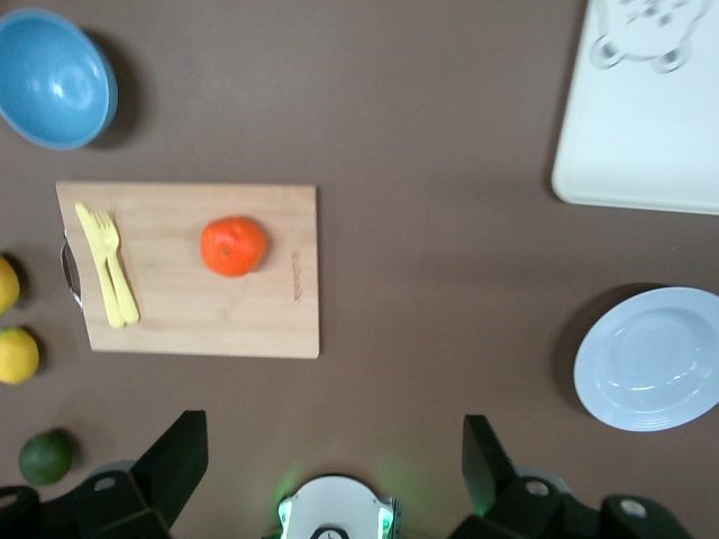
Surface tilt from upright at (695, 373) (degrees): 78
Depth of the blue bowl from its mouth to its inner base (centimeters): 4
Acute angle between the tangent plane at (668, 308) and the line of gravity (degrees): 65
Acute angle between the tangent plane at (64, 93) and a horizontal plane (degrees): 8
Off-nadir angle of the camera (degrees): 19
